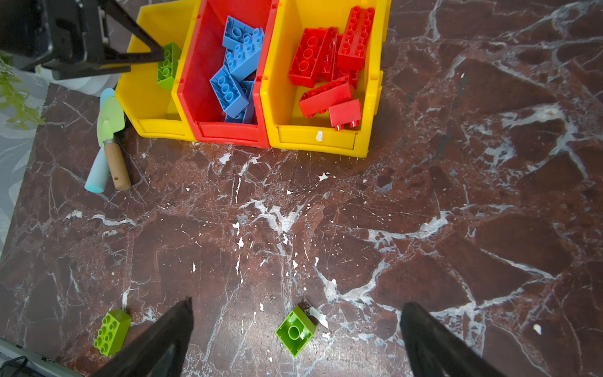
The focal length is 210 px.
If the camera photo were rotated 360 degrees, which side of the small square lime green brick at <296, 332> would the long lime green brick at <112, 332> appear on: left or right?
Left.

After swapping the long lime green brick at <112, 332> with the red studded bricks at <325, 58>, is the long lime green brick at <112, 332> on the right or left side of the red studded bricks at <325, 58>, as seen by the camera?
Right.

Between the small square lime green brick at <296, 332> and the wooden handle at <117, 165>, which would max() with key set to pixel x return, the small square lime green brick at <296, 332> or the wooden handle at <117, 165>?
The small square lime green brick.

